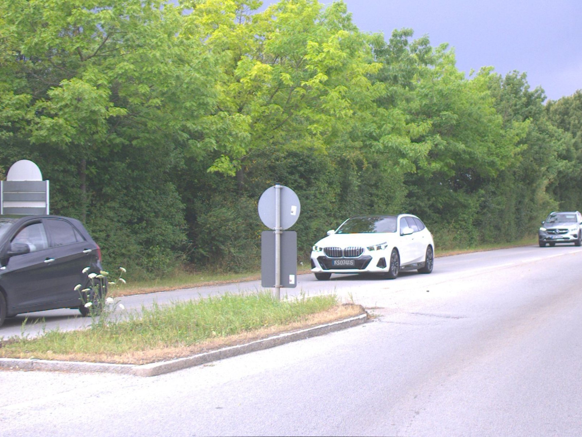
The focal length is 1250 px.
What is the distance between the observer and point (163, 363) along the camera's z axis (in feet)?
35.9

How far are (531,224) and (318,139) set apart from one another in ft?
104

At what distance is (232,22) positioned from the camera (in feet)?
110

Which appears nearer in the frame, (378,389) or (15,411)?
(15,411)

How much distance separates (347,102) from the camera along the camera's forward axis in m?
32.2

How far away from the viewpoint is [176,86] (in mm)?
25628

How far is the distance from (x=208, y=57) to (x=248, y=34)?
17.9 feet

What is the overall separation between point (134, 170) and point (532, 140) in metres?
34.5

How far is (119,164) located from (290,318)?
43.2 ft

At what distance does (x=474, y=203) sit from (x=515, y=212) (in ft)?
26.4

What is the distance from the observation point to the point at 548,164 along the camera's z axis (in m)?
60.7

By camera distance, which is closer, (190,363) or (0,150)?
(190,363)

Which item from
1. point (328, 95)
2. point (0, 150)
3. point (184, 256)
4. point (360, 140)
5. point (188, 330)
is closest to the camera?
point (188, 330)

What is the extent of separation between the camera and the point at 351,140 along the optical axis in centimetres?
4006

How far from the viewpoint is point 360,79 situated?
116 feet

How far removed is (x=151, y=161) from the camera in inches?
1110

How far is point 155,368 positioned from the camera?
10.8 meters

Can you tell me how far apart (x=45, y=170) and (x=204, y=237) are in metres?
11.1

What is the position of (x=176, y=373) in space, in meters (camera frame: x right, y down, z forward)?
(-0.98, 1.32, 10.67)

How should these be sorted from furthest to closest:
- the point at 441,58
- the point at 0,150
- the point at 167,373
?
1. the point at 441,58
2. the point at 0,150
3. the point at 167,373

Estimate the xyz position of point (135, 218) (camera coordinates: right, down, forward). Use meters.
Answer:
(-3.51, -0.01, 28.19)

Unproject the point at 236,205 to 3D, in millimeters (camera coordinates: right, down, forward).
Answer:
(-1450, -335, 32956)
